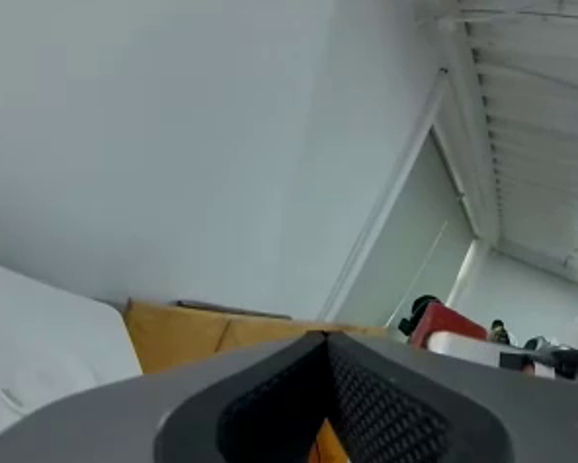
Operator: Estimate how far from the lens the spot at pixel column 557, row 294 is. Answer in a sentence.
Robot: In camera coordinates, the spot at pixel column 557, row 294 has a depth of 365 cm.
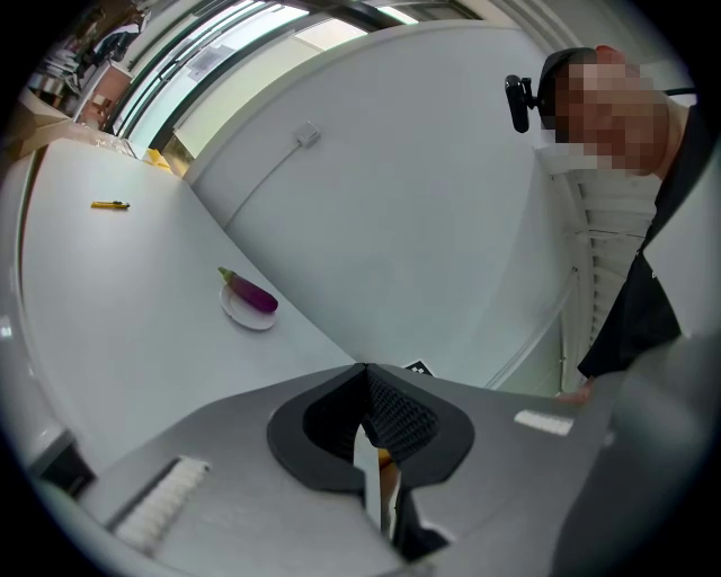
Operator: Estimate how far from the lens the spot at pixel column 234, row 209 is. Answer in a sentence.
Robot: In camera coordinates, the spot at pixel column 234, row 209 has a depth of 59 cm.
